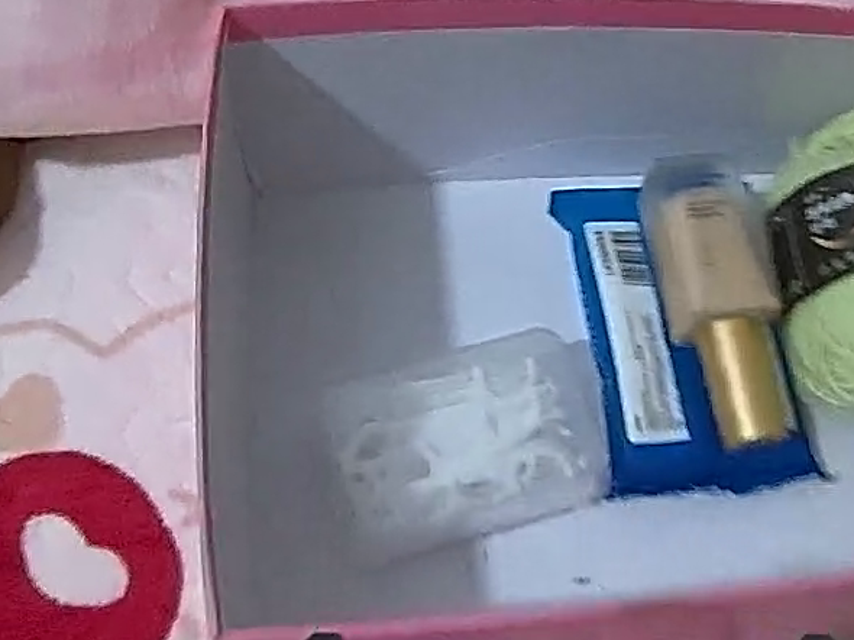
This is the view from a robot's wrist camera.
Which way, left or right, should the frosted foundation bottle be dragged across the image to reach the pink box at 385,148?
=> left
Is the frosted foundation bottle narrower than a width of 0.065 m?
=> Yes.
